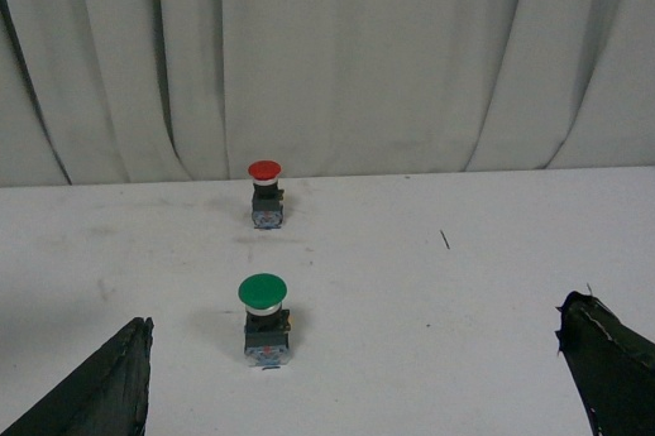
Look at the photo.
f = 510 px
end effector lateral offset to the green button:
0.035 meters left
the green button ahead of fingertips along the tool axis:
0.233 meters
